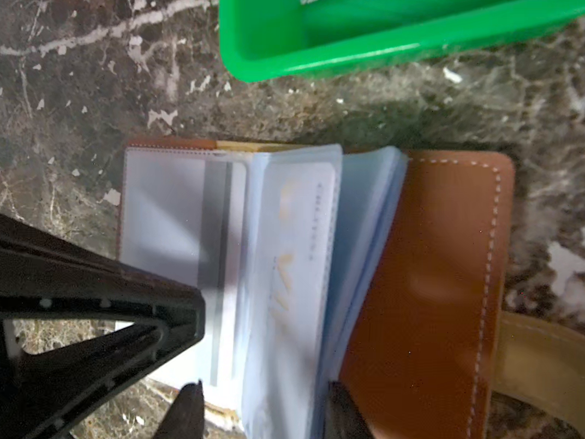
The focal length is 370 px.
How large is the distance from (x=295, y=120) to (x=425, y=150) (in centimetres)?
4.7

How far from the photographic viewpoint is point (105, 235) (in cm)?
19.0

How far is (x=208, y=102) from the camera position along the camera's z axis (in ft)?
0.51

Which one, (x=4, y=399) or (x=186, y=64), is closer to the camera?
(x=4, y=399)

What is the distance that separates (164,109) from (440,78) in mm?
118

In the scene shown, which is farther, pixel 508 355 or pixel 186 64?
pixel 186 64

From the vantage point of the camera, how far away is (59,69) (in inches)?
7.95

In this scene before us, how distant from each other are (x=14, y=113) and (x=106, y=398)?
21.2cm

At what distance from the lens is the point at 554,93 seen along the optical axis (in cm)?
10.4

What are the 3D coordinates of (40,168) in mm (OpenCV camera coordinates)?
(-159, -30, 215)

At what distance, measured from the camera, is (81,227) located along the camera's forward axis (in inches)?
7.82

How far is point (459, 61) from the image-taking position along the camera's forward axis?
0.11m

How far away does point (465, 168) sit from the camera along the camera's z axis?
0.365 feet

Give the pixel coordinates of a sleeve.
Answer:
(282, 278)

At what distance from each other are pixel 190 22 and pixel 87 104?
0.264ft

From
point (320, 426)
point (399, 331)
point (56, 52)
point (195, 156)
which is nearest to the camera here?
point (320, 426)

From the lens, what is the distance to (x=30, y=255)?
93mm

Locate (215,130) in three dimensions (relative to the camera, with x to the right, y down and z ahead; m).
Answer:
(-0.034, -0.036, 0.154)
